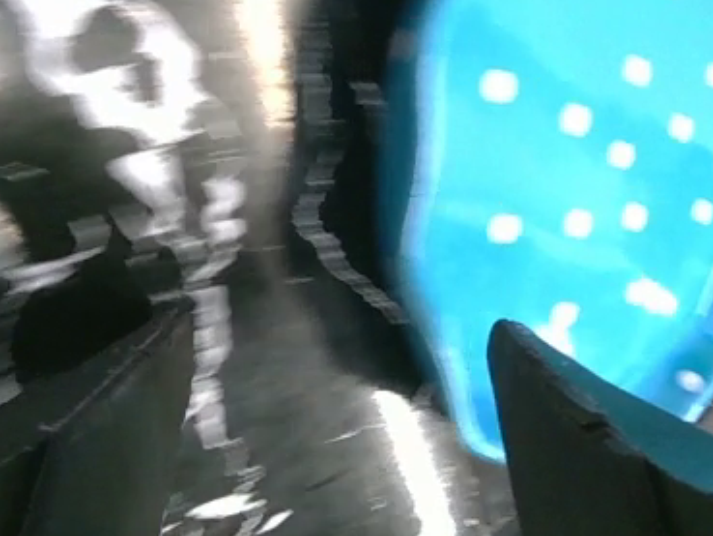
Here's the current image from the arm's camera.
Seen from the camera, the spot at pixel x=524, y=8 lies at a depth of 181mm.
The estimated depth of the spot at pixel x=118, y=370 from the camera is 110mm.
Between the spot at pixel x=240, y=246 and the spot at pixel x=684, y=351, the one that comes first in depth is the spot at pixel x=240, y=246.
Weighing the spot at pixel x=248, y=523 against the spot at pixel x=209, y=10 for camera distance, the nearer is the spot at pixel x=209, y=10.
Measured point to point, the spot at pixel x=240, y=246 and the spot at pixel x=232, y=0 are 50mm apart.
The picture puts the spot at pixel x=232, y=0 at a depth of 145mm.
